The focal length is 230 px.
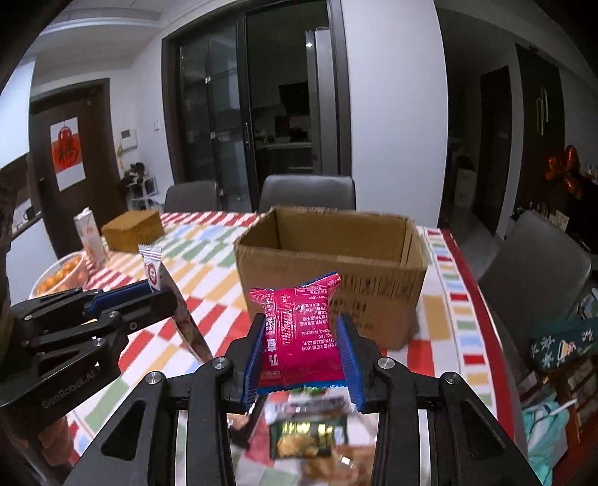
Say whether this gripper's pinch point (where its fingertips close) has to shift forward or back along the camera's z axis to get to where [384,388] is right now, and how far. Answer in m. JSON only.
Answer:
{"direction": "back", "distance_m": 0.064}

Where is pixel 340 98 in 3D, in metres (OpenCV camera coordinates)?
(0.222, -0.930, 1.107)

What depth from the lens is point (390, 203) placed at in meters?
1.36

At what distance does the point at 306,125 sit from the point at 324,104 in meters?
1.64

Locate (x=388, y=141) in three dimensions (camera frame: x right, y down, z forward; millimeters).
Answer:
(501, -681, 1161)

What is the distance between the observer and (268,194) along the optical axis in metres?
0.88

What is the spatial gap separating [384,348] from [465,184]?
3.44 meters

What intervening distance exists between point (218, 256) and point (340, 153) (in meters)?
1.07

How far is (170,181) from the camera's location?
5.974 feet

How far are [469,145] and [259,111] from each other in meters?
3.11

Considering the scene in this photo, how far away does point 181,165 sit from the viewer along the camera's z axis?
69.99 inches

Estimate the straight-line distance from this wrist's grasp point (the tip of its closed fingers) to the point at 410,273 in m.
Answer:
0.14

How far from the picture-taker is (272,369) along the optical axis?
0.10 metres

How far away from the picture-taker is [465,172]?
252.2 cm

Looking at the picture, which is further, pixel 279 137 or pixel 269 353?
pixel 279 137

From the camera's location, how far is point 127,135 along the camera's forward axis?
1.58m

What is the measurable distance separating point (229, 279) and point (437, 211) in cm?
133.7

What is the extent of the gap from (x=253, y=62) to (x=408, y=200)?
2.99 meters

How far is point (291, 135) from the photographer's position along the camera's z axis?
2.92 metres

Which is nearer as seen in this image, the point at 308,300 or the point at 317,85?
the point at 308,300

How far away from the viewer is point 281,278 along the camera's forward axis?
27.8 cm

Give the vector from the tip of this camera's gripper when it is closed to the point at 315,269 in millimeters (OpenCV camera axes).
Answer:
(13, -23, 126)

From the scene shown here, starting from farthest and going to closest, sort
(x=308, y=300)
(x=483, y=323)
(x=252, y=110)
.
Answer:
(x=252, y=110)
(x=483, y=323)
(x=308, y=300)

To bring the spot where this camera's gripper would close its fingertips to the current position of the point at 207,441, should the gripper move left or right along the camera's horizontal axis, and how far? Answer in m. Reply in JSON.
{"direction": "left", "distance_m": 0.025}

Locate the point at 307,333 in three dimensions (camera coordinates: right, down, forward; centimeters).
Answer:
(0.3, 3.6, 10.4)

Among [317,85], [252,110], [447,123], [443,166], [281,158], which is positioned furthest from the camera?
[281,158]
